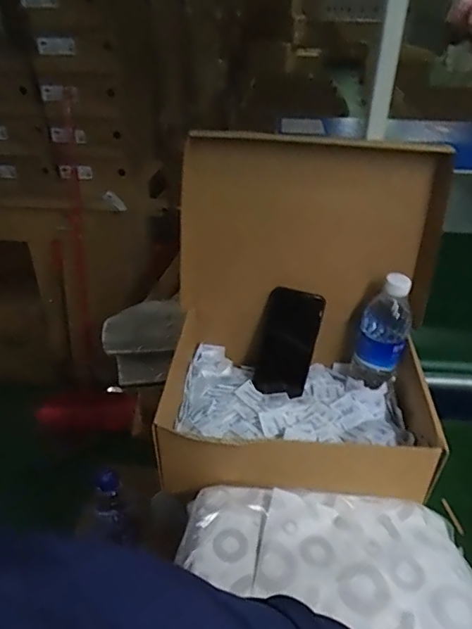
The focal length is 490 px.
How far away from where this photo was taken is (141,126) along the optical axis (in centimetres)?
141.0

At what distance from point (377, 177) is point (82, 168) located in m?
1.04

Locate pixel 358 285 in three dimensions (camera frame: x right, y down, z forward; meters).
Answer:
(0.173, -0.041, 0.692)

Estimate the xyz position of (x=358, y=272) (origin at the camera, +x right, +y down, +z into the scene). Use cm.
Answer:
(17.1, -5.8, 68.4)

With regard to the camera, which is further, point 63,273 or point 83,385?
point 83,385

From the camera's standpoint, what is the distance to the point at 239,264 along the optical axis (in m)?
0.68

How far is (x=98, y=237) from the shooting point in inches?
55.57

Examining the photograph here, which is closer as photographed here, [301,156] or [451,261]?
[301,156]

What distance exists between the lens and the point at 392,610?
0.46m

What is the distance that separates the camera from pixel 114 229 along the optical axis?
1.42 meters

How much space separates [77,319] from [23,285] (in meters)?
0.19

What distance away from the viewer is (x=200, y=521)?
1.681ft

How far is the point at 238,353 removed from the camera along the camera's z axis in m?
0.76

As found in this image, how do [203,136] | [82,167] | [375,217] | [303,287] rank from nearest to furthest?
[203,136] → [375,217] → [303,287] → [82,167]

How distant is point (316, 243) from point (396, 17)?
267 millimetres

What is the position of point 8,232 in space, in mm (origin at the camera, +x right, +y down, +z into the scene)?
(-608, -220, 1315)

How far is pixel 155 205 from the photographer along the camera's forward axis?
81.39 inches

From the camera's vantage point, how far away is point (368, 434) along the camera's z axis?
628 mm

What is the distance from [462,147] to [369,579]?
1153 millimetres

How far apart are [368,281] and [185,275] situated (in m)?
0.26

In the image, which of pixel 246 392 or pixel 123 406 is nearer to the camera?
pixel 246 392

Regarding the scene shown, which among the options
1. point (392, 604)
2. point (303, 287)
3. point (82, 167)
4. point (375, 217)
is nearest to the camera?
point (392, 604)

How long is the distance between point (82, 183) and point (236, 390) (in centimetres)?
100.2
